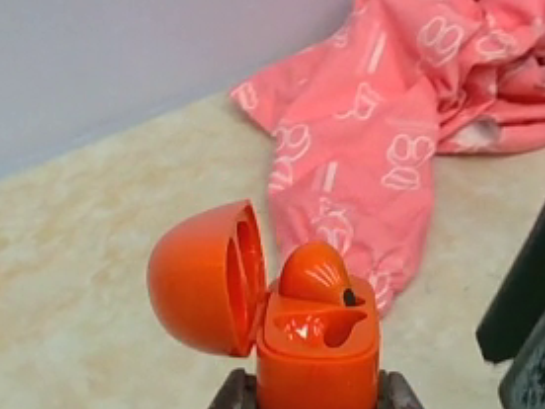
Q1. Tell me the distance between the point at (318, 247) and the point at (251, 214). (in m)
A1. Just about 0.014m.

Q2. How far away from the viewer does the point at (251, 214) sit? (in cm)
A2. It's about 13.8cm away.

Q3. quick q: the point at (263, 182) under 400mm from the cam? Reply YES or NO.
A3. NO

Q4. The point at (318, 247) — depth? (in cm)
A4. Close to 14.1cm.

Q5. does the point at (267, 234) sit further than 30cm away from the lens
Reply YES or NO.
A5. YES

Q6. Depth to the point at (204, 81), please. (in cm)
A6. Its depth is about 79.3cm.

